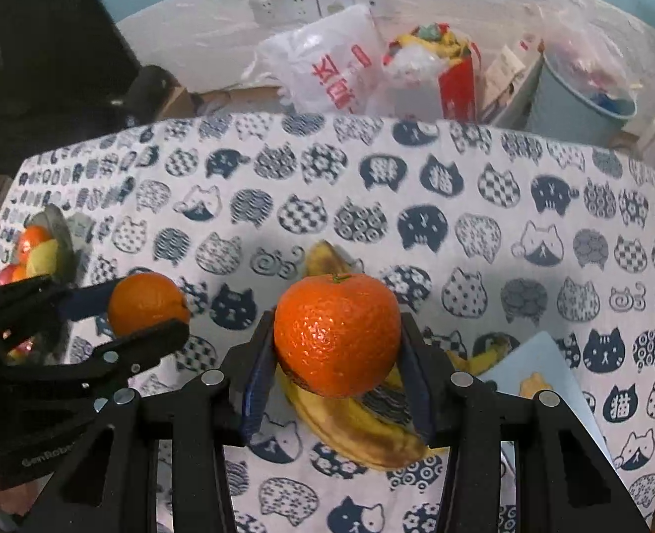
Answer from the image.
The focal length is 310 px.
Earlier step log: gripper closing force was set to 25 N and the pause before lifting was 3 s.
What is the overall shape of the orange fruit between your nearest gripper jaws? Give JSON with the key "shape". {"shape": "round"}
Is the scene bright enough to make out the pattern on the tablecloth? Yes, it's well lit
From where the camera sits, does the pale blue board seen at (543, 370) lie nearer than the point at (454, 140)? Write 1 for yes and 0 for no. 1
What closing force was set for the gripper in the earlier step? The gripper closing force was set to 25 N.
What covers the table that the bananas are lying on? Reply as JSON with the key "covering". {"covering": "cat-patterned tablecloth"}
